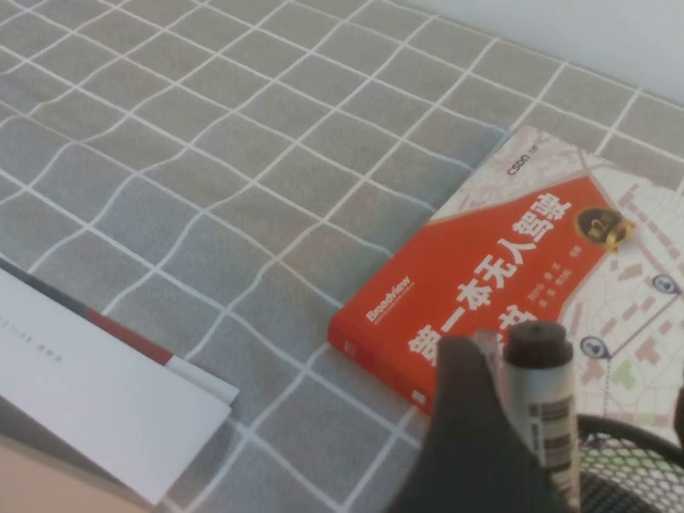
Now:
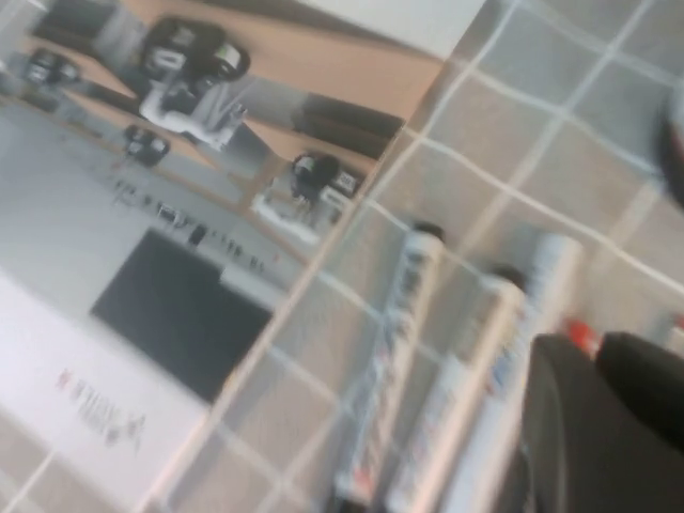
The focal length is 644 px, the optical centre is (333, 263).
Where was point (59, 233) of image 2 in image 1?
out of view
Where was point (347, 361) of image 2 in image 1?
out of view
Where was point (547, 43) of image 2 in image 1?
[298, 494]
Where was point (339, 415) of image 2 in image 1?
out of view
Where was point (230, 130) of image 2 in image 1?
out of view
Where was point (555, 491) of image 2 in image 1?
on the gripper
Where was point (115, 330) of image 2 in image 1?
out of view
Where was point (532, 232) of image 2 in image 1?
out of view
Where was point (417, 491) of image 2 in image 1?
out of view
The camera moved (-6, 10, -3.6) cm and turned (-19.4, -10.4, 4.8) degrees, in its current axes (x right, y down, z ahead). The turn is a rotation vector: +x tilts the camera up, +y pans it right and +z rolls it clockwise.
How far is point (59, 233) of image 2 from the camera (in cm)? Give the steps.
Match in image 1: out of view, so can't triangulate
Depth ≈ 31.8 cm
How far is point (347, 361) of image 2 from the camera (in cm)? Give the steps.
Match in image 1: out of view, so can't triangulate
Depth ≈ 27.2 cm
